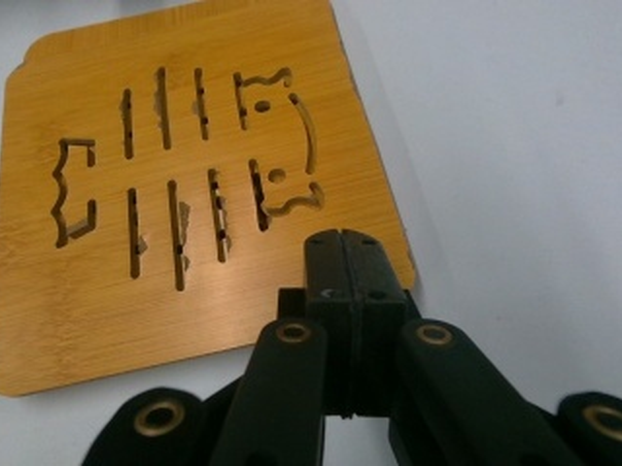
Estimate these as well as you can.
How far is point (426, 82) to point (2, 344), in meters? 0.182 meters.
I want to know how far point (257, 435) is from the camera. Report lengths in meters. 0.049 meters.
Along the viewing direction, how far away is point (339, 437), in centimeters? 12.5 centimeters.
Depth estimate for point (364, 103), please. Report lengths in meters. 0.173 meters.
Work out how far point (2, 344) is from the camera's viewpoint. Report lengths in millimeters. 133 millimeters.
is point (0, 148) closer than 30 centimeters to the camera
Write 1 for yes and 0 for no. 1
